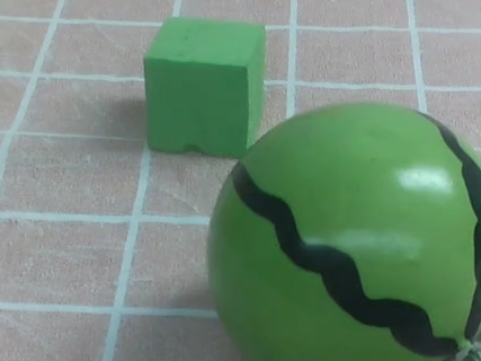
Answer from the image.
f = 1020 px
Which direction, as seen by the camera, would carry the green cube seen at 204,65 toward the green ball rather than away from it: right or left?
right
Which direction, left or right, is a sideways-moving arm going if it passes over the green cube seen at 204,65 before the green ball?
right
